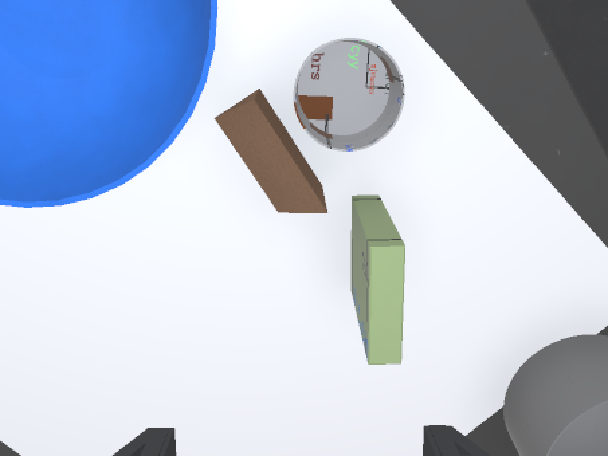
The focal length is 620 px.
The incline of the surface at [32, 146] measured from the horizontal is 52 degrees.
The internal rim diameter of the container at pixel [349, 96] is 5.7 centimeters.
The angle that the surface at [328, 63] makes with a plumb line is 90 degrees.
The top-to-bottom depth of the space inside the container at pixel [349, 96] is 3.5 centimeters.
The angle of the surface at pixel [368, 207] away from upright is 0 degrees.
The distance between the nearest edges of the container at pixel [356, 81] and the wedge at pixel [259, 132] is 1.1 centimeters.
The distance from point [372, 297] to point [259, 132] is 10.5 centimeters.
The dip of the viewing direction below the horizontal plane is 72 degrees.
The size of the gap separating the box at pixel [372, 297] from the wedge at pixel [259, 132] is 1.9 centimeters.
